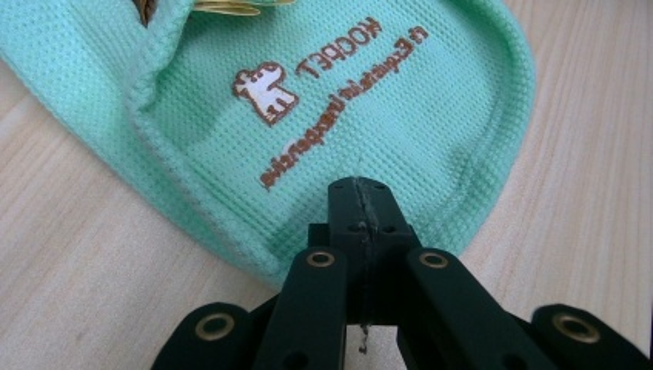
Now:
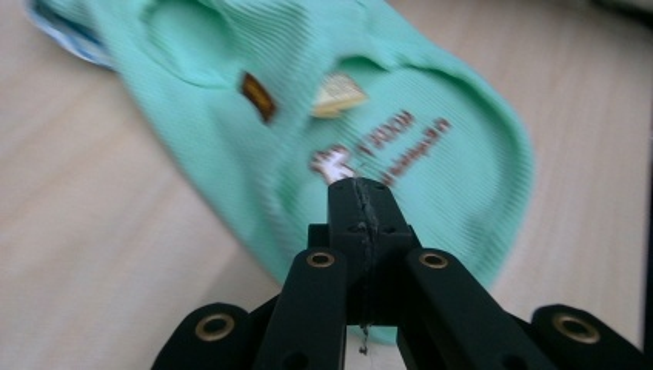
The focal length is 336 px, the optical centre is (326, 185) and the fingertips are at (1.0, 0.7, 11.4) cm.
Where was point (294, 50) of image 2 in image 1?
out of view
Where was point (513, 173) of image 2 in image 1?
[507, 90]
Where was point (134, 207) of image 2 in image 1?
out of view
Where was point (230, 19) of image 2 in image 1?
out of view
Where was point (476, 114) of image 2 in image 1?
[462, 19]
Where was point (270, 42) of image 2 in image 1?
out of view
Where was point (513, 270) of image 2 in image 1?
[503, 203]
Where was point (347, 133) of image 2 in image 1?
[283, 47]
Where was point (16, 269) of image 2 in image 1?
out of view
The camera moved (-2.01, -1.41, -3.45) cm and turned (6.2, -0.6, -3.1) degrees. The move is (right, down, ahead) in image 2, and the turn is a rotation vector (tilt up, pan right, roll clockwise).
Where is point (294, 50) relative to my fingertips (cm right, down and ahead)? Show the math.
Match in image 1: out of view, so can't triangulate
Depth ≈ 17.1 cm
Right of the camera = (x - centre x) * depth / focal length = (294 - 326) * 17.1 / 336 = -1.6 cm
Down from the camera = (y - centre y) * depth / focal length = (50 - 185) * 17.1 / 336 = -6.9 cm
From the fingertips = (right, down, depth) - fingertips = (-1.6, -6.9, 17.1) - (1.0, 0.7, 11.4) = (-2.6, -7.6, 5.7) cm
Is that point where the fingertips would close? no
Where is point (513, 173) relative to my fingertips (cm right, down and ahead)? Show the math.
Match in image 1: (507, 90)
Lens distortion: small
With the camera's turn undone = (507, 90) rotated by (-6.2, 0.6, 3.1) degrees = (511, 138)
Shift in y = 138 - 173 = -35 px
Pixels from centre = 138 - 185 = -47 px
Depth = (focal length * move down - pixels from centre * move ahead) / shift = (336 * (-1.41) - (-47) * (-3.45)) / (-35) = (-473.76 - 162.15) / (-35) = -635.91 / (-35) = 18.2 cm
Right of the camera = (x - centre x) * depth / focal length = (513 - 326) * 18.2 / 336 = 10.1 cm
Down from the camera = (y - centre y) * depth / focal length = (173 - 185) * 18.2 / 336 = -0.6 cm
From the fingertips = (right, down, depth) - fingertips = (10.1, -0.6, 18.2) - (1.0, 0.7, 11.4) = (9.1, -1.3, 6.8) cm
Is that point where the fingertips would close? no
